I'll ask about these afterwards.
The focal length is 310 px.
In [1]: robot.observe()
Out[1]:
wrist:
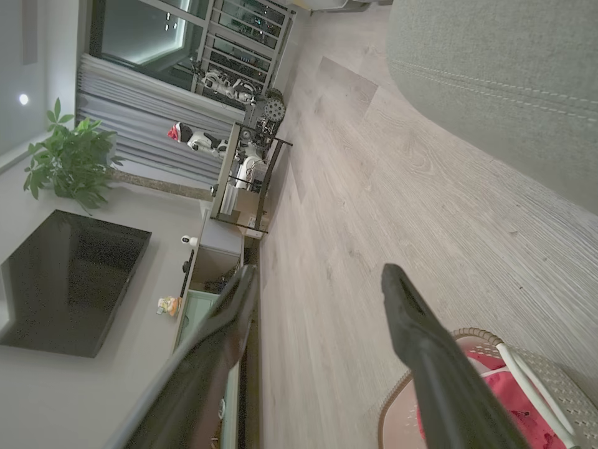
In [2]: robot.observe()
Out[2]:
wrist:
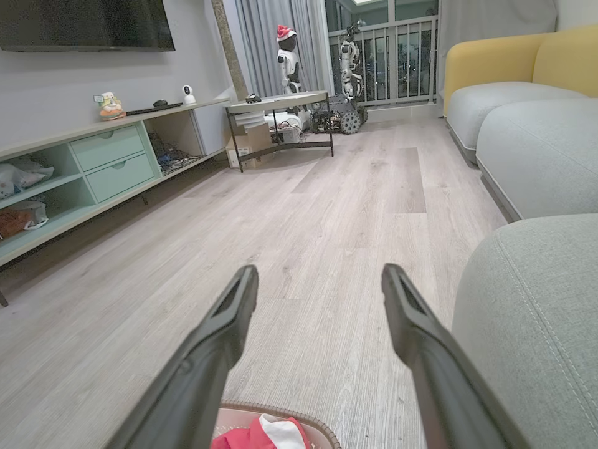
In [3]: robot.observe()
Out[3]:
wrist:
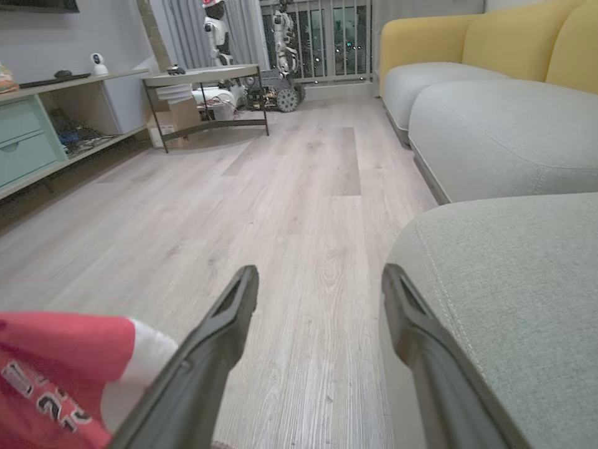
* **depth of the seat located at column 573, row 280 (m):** 0.27
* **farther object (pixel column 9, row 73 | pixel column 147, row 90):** pixel column 147, row 90
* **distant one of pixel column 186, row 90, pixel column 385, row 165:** pixel column 186, row 90
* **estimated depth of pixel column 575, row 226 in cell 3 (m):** 0.34
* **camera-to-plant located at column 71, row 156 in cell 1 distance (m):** 3.10
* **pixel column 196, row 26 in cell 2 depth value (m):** 2.71
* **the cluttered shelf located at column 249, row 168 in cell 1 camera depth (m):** 3.16
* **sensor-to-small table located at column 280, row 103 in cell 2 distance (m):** 2.15
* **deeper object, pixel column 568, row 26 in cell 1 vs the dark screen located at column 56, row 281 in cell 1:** dark screen located at column 56, row 281 in cell 1
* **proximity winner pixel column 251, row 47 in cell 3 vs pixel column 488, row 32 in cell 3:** pixel column 488, row 32 in cell 3
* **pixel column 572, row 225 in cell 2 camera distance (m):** 0.41
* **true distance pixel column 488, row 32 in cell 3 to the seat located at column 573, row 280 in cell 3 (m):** 2.30
